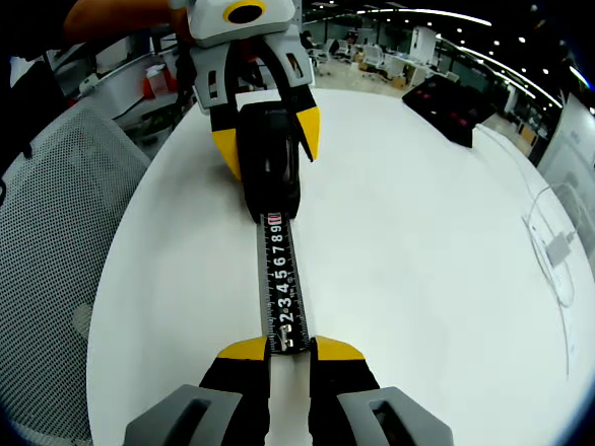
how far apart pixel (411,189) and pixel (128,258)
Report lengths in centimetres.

They're about 30.1 centimetres apart.

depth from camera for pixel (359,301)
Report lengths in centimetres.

It's roughly 14.1 centimetres from the lens.

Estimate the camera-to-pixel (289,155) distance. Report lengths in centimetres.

Maybe 16.5 centimetres.

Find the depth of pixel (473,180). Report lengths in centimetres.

24.7 centimetres from the camera.

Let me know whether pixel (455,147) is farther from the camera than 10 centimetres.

yep

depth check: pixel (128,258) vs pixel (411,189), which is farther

Pixel (411,189) is farther.

